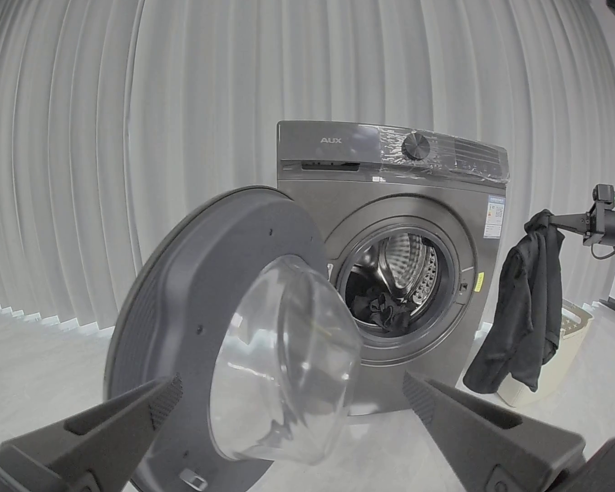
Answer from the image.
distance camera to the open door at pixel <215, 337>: 18 centimetres.
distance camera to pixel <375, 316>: 69 centimetres.
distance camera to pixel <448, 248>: 55 centimetres.
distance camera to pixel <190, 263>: 16 centimetres.
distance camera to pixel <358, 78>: 90 centimetres.
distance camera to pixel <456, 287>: 58 centimetres.
